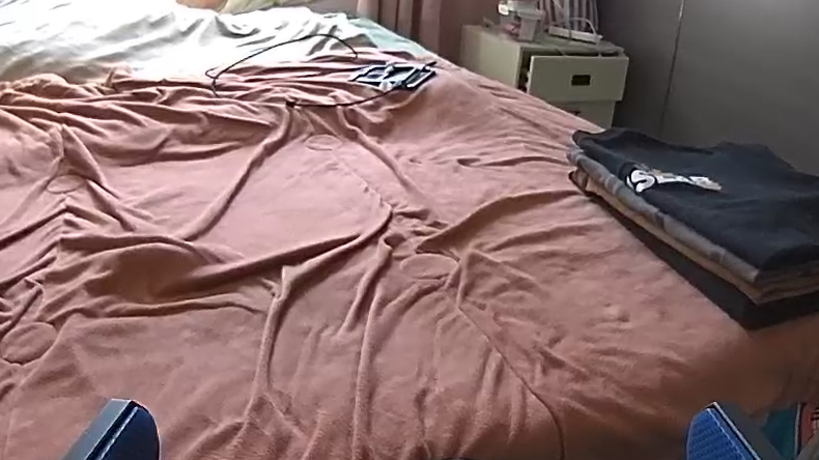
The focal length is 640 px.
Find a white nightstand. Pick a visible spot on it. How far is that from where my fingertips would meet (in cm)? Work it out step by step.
Where the fingertips would meet: pixel (415, 383), depth: about 13.1 cm
White nightstand: pixel (576, 76), depth: about 190.3 cm
Forward = object depth - fingertip depth = 190.3 - 13.1 = 177.2 cm
Right of the fingertips: about 49.4 cm
Down from the fingertips: about -47.1 cm
Straight-line distance = sqrt(forward^2 + right^2 + down^2) = sqrt(177.2^2 + 49.4^2 + (-47.1)^2) = 189.9 cm
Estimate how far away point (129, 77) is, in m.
1.05
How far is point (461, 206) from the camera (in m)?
0.74
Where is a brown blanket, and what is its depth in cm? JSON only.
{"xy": [329, 300], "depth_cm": 54.4}
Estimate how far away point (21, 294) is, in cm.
50.5
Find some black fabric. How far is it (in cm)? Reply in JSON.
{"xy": [778, 216], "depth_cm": 59.2}
